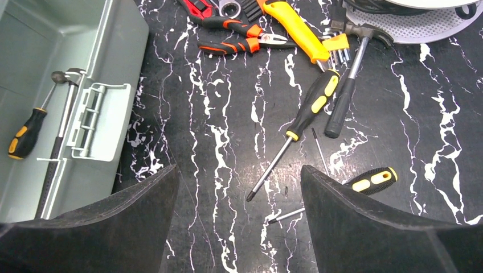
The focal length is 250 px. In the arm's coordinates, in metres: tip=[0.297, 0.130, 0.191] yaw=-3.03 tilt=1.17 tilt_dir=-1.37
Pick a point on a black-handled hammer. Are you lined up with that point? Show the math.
Black-handled hammer: pixel (344, 102)
Going straight down, the gripper lands at: (266, 192)
Gap right in the image ≈ 0.106 m
Gap up in the image ≈ 0.110 m
Image right, in the arm's axes = (cos(yaw), sin(yaw)) = (cos(-3.03), sin(-3.03)) = (-0.994, -0.111)
Image up, in the arm's axes = (-sin(yaw), cos(yaw)) = (0.111, -0.994)
Move = gap right × image right + gap up × image up = 0.106 × (-0.994, -0.111) + 0.110 × (0.111, -0.994) = (-0.093, -0.121) m
Goal = tip + move = (0.297, 0.130) + (-0.093, -0.121) = (0.204, 0.009) m
Distance to move = √((-0.093)² + (-0.121)²) = 0.153 m
Lined up (within 0.02 m)? 0.153 ≥ 0.02, so no
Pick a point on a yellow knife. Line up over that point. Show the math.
Yellow knife: pixel (293, 28)
Going straight down, the gripper lands at: (266, 192)
Gap right in the image ≈ 0.049 m
Gap up in the image ≈ 0.225 m
Image right, in the arm's axes = (cos(yaw), sin(yaw)) = (cos(-3.03), sin(-3.03)) = (-0.994, -0.111)
Image up, in the arm's axes = (-sin(yaw), cos(yaw)) = (0.111, -0.994)
Move = gap right × image right + gap up × image up = 0.049 × (-0.994, -0.111) + 0.225 × (0.111, -0.994) = (-0.024, -0.229) m
Goal = tip + move = (0.297, 0.130) + (-0.024, -0.229) = (0.273, -0.099) m
Distance to move = √((-0.024)² + (-0.229)²) = 0.230 m
Lined up before the move (within 0.02 m)? 0.230 ≥ 0.02, so no
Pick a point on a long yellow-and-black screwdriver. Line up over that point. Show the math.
Long yellow-and-black screwdriver: pixel (310, 105)
Going straight down, the gripper lands at: (266, 192)
Gap right in the image ≈ 0.062 m
Gap up in the image ≈ 0.104 m
Image right, in the arm's axes = (cos(yaw), sin(yaw)) = (cos(-3.03), sin(-3.03)) = (-0.994, -0.111)
Image up, in the arm's axes = (-sin(yaw), cos(yaw)) = (0.111, -0.994)
Move = gap right × image right + gap up × image up = 0.062 × (-0.994, -0.111) + 0.104 × (0.111, -0.994) = (-0.050, -0.110) m
Goal = tip + move = (0.297, 0.130) + (-0.050, -0.110) = (0.247, 0.020) m
Distance to move = √((-0.050)² + (-0.110)²) = 0.121 m
Lined up before the move (within 0.02 m)? 0.121 ≥ 0.02, so no
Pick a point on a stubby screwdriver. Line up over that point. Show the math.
Stubby screwdriver: pixel (373, 181)
Going straight down, the gripper lands at: (266, 192)
Gap right in the image ≈ 0.123 m
Gap up in the image ≈ 0.007 m
Image right, in the arm's axes = (cos(yaw), sin(yaw)) = (cos(-3.03), sin(-3.03)) = (-0.994, -0.111)
Image up, in the arm's axes = (-sin(yaw), cos(yaw)) = (0.111, -0.994)
Move = gap right × image right + gap up × image up = 0.123 × (-0.994, -0.111) + 0.007 × (0.111, -0.994) = (-0.121, -0.021) m
Goal = tip + move = (0.297, 0.130) + (-0.121, -0.021) = (0.176, 0.109) m
Distance to move = √((-0.121)² + (-0.021)²) = 0.123 m
Lined up before the move (within 0.02 m)? 0.123 ≥ 0.02, so no
